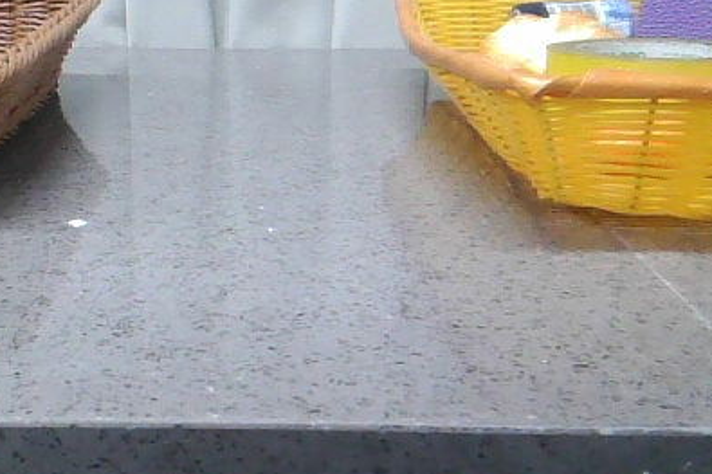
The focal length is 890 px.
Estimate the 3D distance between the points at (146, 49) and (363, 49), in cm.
20.4
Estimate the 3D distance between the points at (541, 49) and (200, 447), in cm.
43.8
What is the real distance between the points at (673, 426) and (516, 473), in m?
0.045
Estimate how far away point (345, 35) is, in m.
0.829
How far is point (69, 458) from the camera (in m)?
0.255
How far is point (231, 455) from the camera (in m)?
0.254
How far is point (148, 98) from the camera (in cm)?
85.3
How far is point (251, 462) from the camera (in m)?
0.255
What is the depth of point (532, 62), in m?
0.578
